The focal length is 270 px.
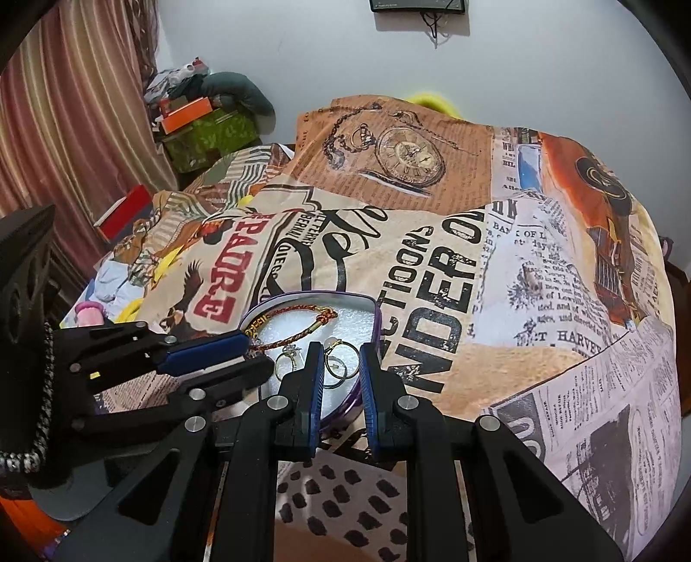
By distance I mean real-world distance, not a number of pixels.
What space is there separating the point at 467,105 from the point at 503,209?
1056 millimetres

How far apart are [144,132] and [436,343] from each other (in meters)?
1.83

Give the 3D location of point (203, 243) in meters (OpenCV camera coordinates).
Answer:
(-0.151, -0.048, 0.275)

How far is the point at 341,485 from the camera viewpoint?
0.11m

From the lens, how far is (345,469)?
0.12 m

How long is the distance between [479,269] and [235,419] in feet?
0.69

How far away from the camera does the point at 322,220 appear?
0.979 ft

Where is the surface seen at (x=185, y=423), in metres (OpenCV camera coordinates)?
(-0.045, 0.041, 0.063)

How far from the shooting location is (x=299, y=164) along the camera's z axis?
1.379 feet

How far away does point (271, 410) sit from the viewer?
0.07m

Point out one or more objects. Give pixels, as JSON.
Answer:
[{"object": "striped curtain", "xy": [64, 121]}, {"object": "bracelet", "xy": [298, 333]}]

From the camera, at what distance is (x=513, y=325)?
165 mm

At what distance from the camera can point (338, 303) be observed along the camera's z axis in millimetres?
185

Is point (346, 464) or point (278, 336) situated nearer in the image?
point (346, 464)

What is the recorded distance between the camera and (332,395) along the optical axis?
0.487ft

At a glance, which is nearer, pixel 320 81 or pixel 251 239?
pixel 251 239

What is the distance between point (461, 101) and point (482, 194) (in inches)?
35.76

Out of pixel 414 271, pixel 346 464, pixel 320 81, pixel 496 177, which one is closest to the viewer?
pixel 346 464
